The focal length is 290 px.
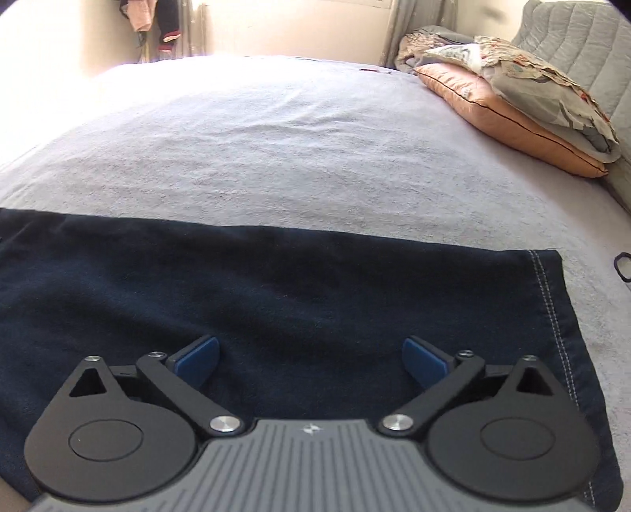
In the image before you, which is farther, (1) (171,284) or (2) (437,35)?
(2) (437,35)

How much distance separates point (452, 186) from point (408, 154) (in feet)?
0.27

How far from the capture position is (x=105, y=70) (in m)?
1.46

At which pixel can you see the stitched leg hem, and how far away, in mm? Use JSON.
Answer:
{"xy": [552, 315], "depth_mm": 152}

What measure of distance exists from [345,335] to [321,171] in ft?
0.65

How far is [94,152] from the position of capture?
1.079 feet

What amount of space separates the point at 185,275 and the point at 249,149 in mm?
212

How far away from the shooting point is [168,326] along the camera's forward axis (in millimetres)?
150

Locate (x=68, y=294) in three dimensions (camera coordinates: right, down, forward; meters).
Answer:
(-0.174, 0.018, 0.156)

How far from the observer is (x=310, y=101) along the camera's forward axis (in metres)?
0.51

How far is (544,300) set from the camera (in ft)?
0.53

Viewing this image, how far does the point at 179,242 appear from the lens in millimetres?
187

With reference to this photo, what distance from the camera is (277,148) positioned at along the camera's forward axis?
332mm

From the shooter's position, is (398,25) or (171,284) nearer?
(171,284)

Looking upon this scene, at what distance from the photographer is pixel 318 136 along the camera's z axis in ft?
1.22

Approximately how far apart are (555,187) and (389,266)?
439 millimetres

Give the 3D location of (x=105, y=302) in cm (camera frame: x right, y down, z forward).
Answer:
(-13.3, 2.2, 15.6)

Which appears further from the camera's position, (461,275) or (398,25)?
(398,25)
